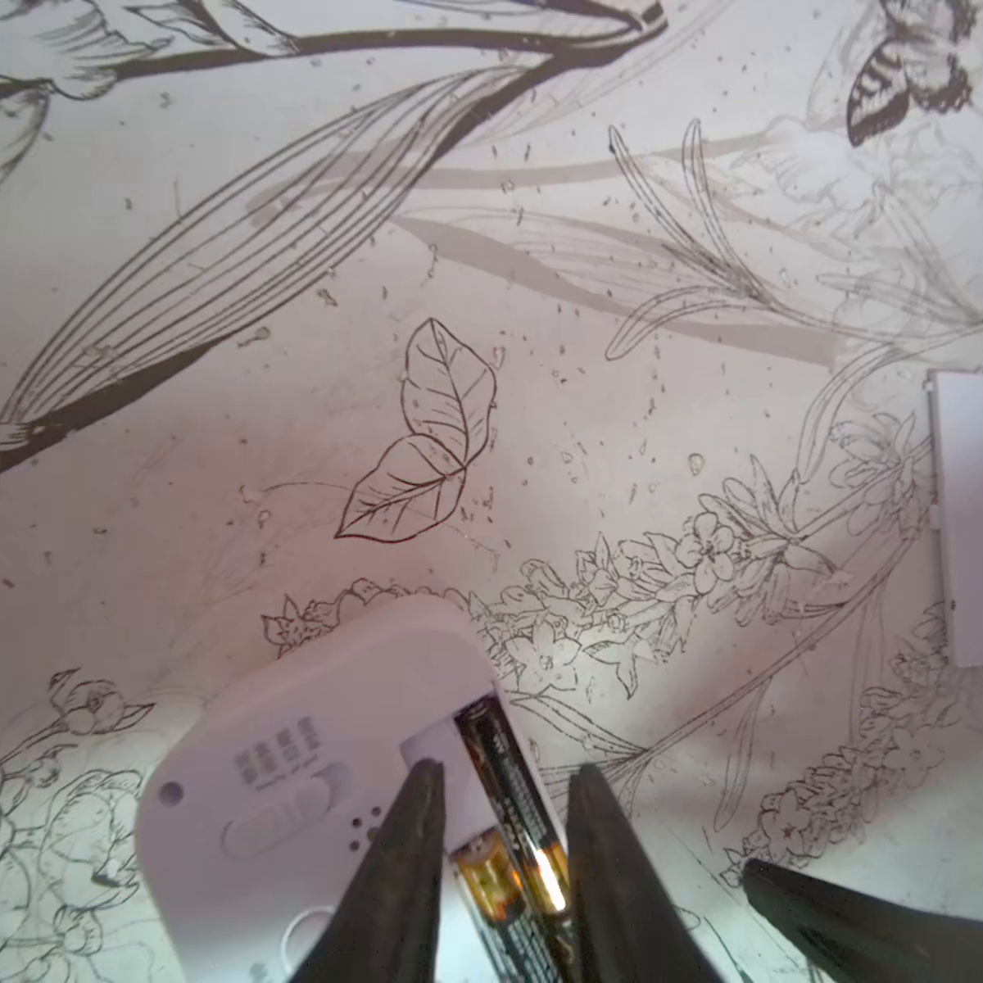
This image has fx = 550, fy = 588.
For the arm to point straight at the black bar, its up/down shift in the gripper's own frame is 0.032 m down.
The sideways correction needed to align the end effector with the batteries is 0.001 m left.
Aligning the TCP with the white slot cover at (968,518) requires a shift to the right.
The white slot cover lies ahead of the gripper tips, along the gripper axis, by 0.105 m.
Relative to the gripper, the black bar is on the right.
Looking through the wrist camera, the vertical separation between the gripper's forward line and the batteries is 0.022 m down.
